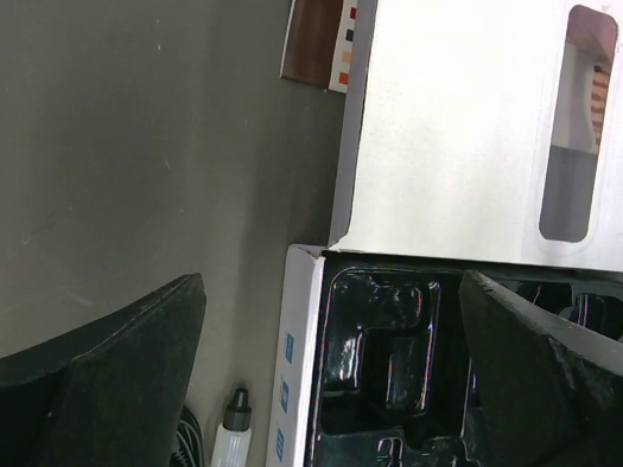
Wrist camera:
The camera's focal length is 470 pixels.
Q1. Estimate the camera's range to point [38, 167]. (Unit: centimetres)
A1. Roughly 25.5 centimeters

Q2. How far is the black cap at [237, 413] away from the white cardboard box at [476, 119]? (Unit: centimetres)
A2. Roughly 22.5 centimeters

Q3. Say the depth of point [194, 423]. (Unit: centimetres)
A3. Roughly 28.3 centimeters

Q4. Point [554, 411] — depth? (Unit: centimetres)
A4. Roughly 8.4 centimeters

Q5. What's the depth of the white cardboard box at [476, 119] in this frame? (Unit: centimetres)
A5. Roughly 26.6 centimeters

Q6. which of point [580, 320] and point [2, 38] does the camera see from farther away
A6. Point [580, 320]

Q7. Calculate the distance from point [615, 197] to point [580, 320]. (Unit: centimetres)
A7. Roughly 9.2 centimeters

